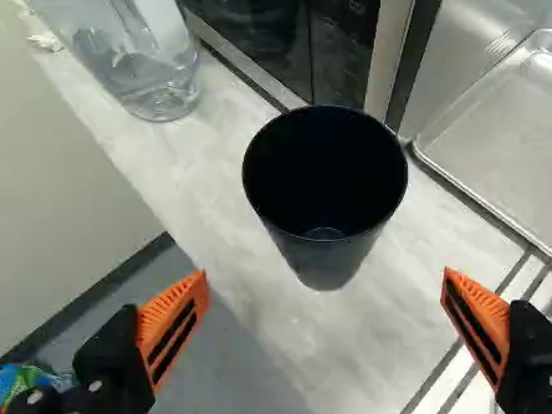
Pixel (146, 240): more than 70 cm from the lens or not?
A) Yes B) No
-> A
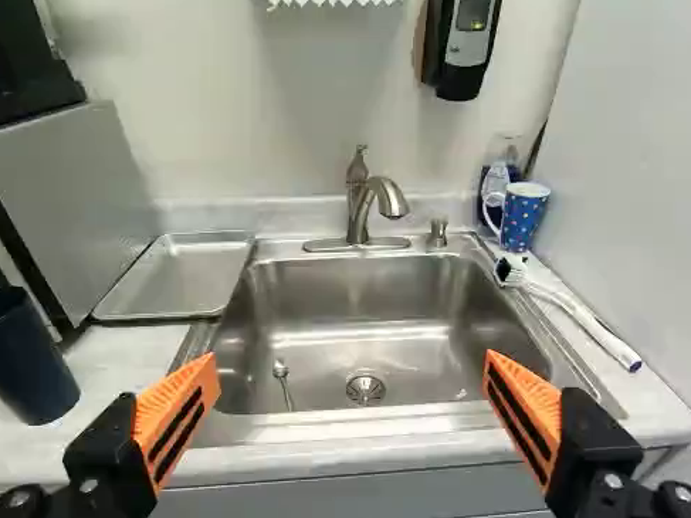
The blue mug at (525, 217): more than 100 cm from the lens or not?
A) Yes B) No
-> B
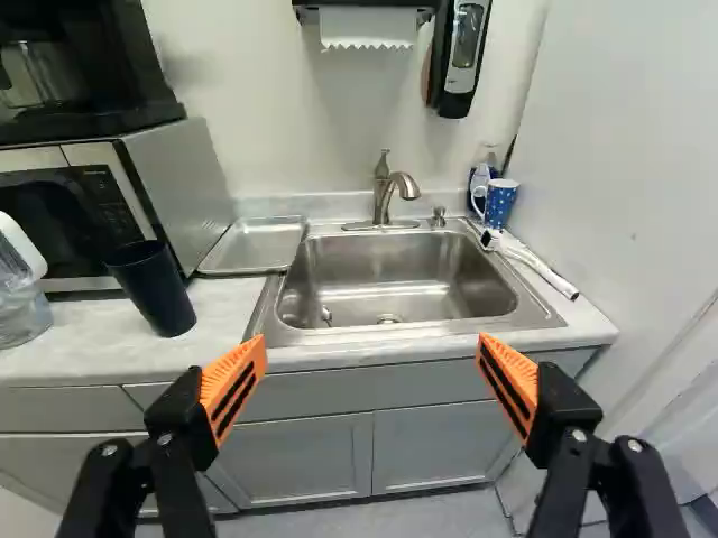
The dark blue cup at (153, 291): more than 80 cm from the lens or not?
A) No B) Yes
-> A
